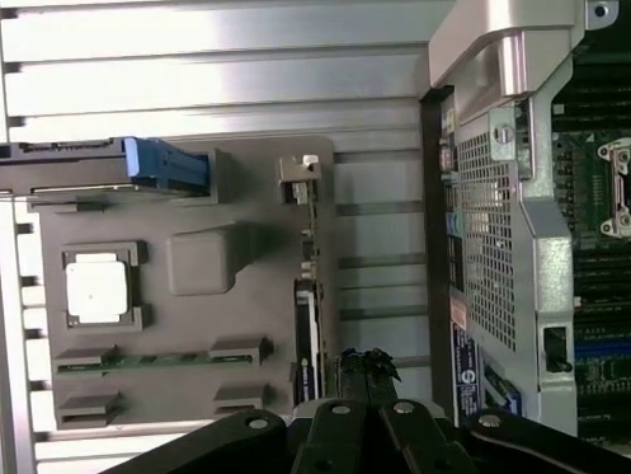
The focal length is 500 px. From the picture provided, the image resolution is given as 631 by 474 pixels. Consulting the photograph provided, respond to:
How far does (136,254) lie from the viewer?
36.6cm

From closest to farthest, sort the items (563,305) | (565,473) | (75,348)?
(565,473) → (563,305) → (75,348)

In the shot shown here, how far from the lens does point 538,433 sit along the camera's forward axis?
3.83 inches

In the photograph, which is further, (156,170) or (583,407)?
(583,407)

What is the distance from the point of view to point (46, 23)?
14.75 inches

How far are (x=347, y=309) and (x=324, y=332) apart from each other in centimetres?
2.4

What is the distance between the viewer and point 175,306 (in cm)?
38.0

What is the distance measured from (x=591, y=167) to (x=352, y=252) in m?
0.186

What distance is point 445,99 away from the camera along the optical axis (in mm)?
340

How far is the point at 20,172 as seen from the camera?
22.5 centimetres

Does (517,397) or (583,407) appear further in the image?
(583,407)

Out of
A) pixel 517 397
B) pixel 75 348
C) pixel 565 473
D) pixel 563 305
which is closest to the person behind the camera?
pixel 565 473

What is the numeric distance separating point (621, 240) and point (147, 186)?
32.6cm

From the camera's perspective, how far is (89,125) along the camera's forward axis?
37.9cm

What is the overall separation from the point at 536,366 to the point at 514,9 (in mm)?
153

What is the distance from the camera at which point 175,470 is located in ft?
0.285

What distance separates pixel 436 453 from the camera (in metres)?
0.089

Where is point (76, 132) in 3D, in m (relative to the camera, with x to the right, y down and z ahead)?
(-0.179, -0.078, 0.380)

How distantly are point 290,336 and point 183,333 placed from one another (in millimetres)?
79

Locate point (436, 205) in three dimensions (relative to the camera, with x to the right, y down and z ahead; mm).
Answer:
(88, -23, 359)

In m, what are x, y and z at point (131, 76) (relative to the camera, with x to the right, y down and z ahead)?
(-0.137, -0.120, 0.375)

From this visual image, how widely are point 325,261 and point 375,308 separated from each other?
0.053 metres

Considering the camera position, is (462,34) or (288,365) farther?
(288,365)
